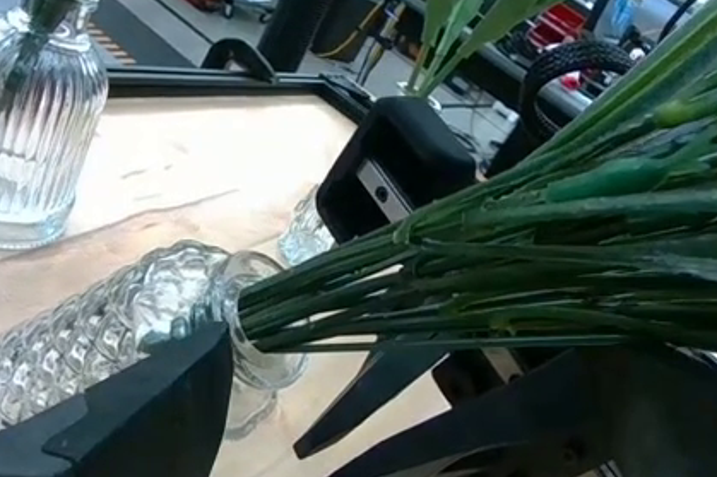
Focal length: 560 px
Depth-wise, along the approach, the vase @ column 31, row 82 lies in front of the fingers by 6.2 in.
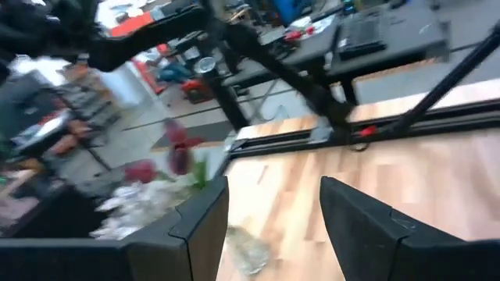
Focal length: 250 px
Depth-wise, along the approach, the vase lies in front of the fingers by 11.3 in.
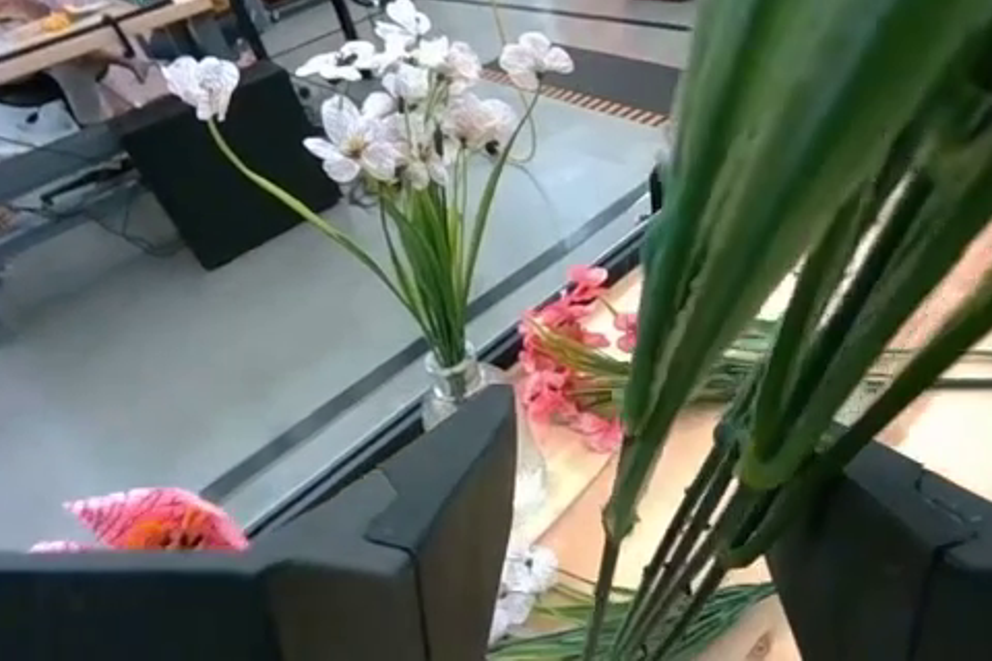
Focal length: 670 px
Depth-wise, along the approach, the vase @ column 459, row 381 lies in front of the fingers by 9.6 in.
